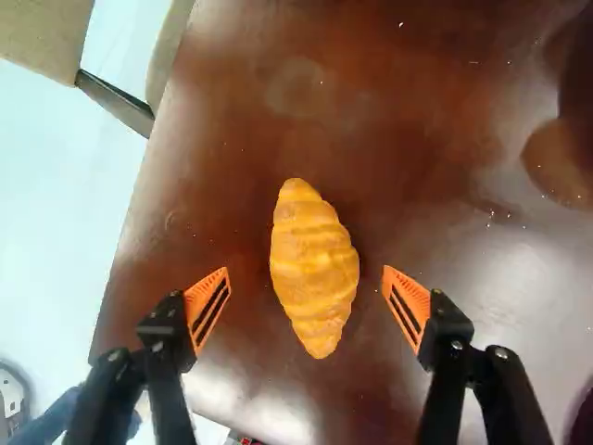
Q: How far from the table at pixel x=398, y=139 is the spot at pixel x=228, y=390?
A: The distance is about 28.3 centimeters.
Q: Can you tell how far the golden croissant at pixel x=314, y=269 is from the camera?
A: Looks like 15.2 centimeters.
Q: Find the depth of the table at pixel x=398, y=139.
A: Close to 18.0 centimeters.
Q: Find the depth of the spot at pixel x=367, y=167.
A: 18.5 centimeters from the camera.
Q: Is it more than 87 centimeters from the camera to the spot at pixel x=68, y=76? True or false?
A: false
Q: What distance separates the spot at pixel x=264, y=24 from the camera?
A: 17.5 centimeters or so.
